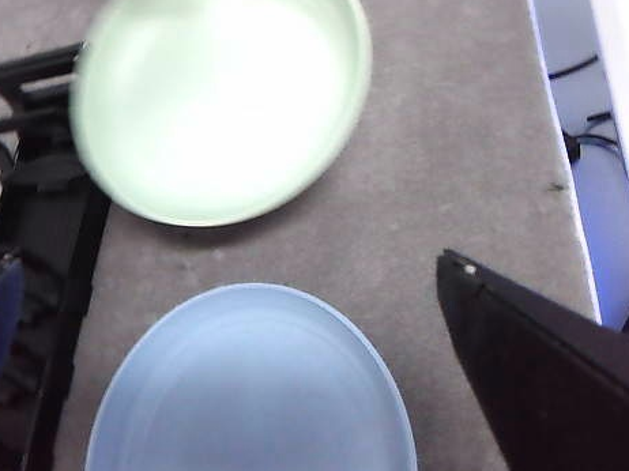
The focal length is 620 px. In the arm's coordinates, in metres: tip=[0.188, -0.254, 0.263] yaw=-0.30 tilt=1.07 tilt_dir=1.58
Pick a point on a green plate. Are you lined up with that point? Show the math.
Green plate: at (218, 93)
Going straight down, the gripper lands at: (480, 457)
Error right in the picture: about -0.117 m
Error up in the picture: about 0.247 m
Picture right, in the arm's axes = (cos(yaw), sin(yaw)) = (cos(-0.30), sin(-0.30)) = (0.955, -0.296)
Picture up, in the arm's axes = (-sin(yaw), cos(yaw)) = (0.296, 0.955)
Move = error right * picture right + error up * picture up = -0.117 * (0.955, -0.296) + 0.247 * (0.296, 0.955) = (-0.039, 0.271) m
Target = tip + move = (0.188, -0.254) + (-0.039, 0.271) = (0.149, 0.017) m
Length of the move = sqrt((-0.039)^2 + 0.271^2) = 0.274 m
Lined up (within 0.02 m)? 0.274 >= 0.02, so no
